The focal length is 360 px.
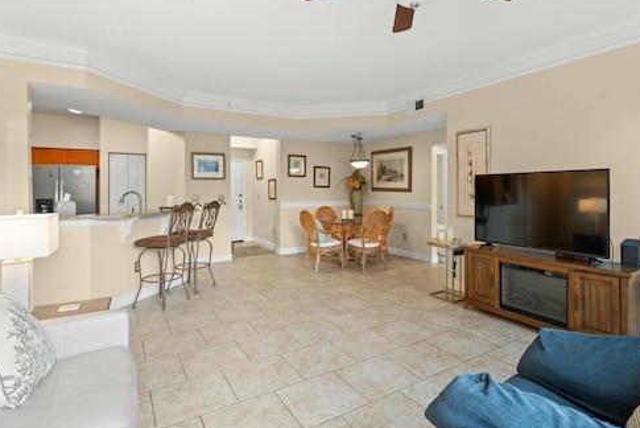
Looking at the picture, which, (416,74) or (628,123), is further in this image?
(416,74)

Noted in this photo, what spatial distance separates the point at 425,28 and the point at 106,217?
380 cm

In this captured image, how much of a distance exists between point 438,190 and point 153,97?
478cm

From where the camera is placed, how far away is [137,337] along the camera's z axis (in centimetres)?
334

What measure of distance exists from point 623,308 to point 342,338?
2.22 meters

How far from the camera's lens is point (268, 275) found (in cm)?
560

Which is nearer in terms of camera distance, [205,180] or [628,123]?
[628,123]

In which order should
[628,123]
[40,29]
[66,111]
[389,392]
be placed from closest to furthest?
[389,392], [628,123], [40,29], [66,111]

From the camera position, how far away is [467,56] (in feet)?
11.9

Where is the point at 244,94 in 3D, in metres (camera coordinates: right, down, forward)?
(-1.08, -1.77, 5.37)

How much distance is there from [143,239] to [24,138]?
1.44 meters

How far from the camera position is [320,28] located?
3121 millimetres

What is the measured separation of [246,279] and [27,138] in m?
2.95

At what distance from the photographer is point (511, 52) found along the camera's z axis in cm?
346

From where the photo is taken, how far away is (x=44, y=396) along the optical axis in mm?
1588

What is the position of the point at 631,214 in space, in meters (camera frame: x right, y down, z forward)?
(2.69, 0.01, 2.82)

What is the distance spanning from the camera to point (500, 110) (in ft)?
12.5

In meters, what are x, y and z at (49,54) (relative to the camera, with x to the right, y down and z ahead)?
(-2.57, -1.53, 3.67)

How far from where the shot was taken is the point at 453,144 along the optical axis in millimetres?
4405

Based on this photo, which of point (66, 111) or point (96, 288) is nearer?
point (96, 288)

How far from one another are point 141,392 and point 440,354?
213 cm

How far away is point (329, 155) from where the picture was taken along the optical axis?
7603 mm

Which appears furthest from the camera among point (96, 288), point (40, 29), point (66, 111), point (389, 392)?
point (66, 111)
